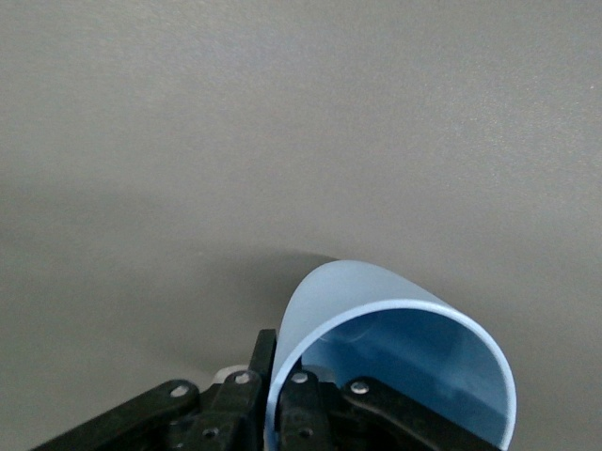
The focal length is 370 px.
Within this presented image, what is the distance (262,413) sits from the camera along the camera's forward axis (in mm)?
115

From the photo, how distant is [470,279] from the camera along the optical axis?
21.9cm

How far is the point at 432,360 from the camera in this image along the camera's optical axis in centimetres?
15.9

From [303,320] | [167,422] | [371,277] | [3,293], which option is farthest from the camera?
[3,293]

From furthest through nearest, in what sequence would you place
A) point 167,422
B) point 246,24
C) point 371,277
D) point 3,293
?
point 3,293
point 246,24
point 371,277
point 167,422

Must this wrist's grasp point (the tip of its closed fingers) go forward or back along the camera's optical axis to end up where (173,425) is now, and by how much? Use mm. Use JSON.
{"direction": "back", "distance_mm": 60}

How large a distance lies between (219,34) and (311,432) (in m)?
0.193

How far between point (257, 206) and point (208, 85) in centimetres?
7.1

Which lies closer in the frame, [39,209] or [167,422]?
[167,422]

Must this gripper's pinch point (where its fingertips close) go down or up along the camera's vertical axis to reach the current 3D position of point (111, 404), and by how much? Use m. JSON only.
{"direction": "down", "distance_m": 0.048}

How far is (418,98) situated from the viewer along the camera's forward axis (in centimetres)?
20.1

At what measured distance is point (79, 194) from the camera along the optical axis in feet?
0.679

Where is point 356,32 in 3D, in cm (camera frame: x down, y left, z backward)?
(-10.6, -2.9, -19.5)

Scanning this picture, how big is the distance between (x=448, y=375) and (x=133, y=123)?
0.201 metres

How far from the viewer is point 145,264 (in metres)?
0.214

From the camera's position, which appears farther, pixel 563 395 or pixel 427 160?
pixel 563 395

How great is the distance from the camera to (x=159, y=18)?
0.192 meters

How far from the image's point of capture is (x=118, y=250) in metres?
0.213

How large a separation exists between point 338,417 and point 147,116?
0.587 ft

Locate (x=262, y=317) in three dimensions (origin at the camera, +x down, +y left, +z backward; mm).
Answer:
(53, 25, -220)

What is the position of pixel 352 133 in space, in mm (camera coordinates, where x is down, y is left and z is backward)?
(-54, -27, -204)

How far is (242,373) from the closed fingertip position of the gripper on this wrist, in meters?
0.047

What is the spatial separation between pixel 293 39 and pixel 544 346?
0.237 m

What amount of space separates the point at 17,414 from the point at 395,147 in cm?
28.4

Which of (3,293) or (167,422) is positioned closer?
(167,422)

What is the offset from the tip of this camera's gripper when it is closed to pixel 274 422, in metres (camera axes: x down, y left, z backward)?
(-0.004, -0.001, 0.054)

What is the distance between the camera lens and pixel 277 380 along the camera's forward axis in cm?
10.9
